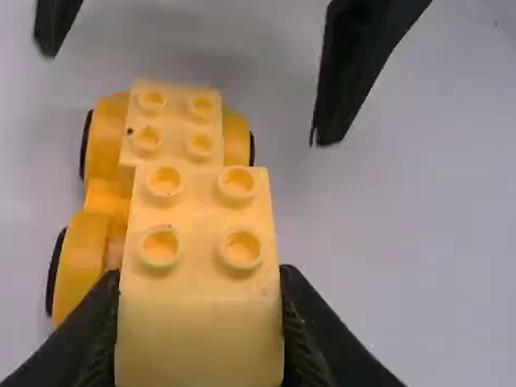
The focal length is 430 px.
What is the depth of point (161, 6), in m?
0.247
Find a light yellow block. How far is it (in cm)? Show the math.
Pixel: (201, 332)
Edge pixels: (121, 277), (278, 277)
Apparent size = 278 − 121 = 157 px
True size ≈ 3.1 cm
Distance from the camera = focal length × true size / apparent size = 430 × 3.1 / 157 = 8.5 cm
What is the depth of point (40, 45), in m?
0.137
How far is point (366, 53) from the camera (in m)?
0.134
